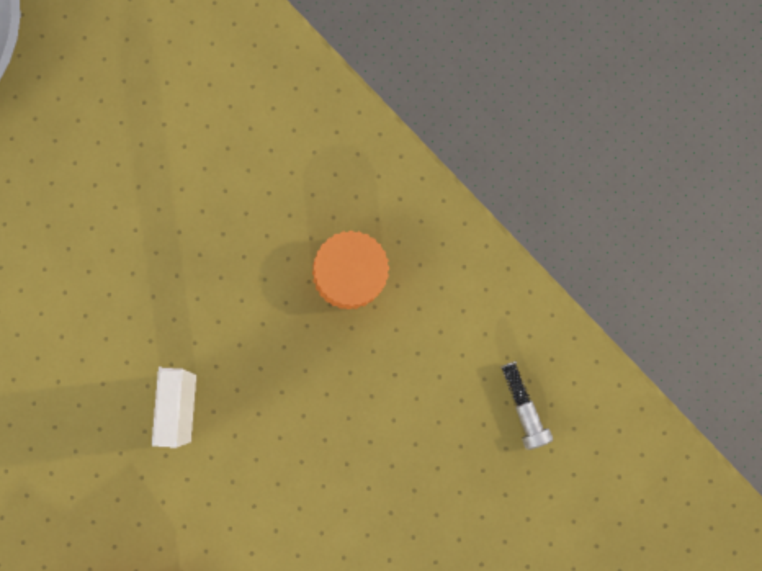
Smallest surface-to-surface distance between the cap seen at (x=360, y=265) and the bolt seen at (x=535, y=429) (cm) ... 4.6
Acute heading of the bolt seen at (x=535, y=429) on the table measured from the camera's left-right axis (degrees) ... 69
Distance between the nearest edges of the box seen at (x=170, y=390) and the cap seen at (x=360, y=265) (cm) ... 4.8
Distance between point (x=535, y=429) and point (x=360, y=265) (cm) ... 7.6
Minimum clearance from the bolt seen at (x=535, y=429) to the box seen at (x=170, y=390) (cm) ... 9.9
